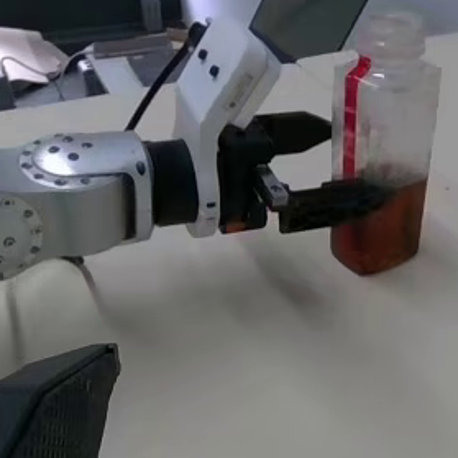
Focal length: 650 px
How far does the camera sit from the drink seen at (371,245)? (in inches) Maybe 16 in.
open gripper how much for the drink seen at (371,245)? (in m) Roughly 0.06 m.
